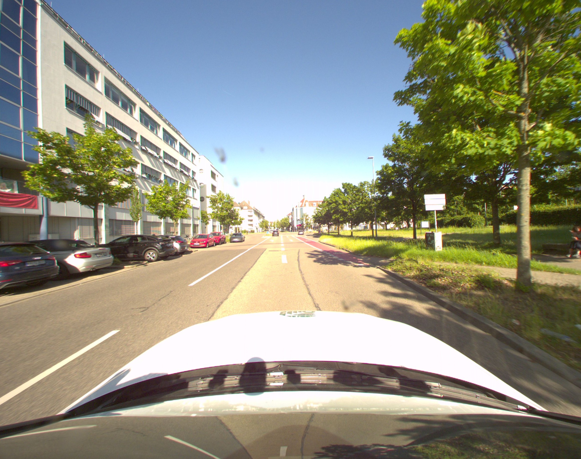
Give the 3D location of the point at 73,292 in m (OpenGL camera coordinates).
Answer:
(-6.13, -1.76, -6.03)

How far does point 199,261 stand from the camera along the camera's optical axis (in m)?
11.5

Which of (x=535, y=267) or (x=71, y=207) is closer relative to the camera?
(x=535, y=267)

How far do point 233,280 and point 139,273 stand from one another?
4554mm

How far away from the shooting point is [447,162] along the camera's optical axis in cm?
606

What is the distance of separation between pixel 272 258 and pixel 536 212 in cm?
2910

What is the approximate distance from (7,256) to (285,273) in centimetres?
755

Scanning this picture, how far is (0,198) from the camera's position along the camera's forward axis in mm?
13557

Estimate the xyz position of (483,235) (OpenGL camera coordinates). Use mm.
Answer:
(16096, -620, -18509)

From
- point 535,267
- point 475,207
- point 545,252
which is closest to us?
point 535,267

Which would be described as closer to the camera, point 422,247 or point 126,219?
point 422,247

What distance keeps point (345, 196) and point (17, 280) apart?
113ft

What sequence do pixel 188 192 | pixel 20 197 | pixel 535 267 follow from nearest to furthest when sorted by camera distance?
pixel 535 267
pixel 20 197
pixel 188 192

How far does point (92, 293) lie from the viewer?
5.85 m

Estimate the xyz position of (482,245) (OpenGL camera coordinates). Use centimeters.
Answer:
(1094, -100, -1264)

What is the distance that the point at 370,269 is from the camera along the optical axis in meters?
8.25

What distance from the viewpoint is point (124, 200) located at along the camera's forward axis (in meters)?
11.4

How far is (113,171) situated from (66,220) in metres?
13.8

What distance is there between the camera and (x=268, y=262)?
10.5m

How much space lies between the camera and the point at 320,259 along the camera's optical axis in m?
11.4

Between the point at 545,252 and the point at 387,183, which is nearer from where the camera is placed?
the point at 545,252

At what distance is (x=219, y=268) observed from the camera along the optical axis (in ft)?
29.4

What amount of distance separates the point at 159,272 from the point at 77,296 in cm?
293
